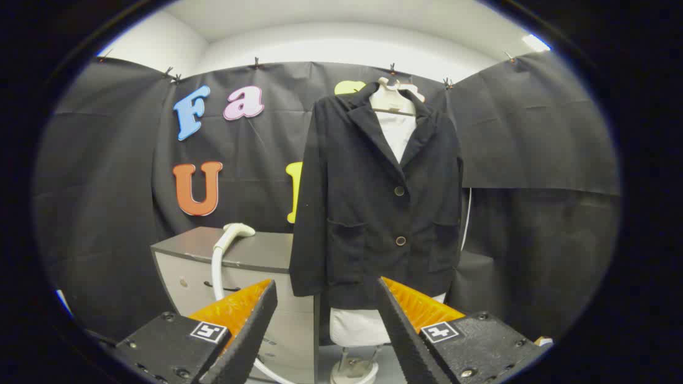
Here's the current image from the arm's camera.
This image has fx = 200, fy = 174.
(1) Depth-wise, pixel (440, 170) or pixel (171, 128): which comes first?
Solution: pixel (440, 170)
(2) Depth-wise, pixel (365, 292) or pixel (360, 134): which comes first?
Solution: pixel (365, 292)
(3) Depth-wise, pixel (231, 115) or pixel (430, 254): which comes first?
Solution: pixel (430, 254)
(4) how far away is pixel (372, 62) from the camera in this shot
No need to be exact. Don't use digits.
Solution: ninety-four centimetres
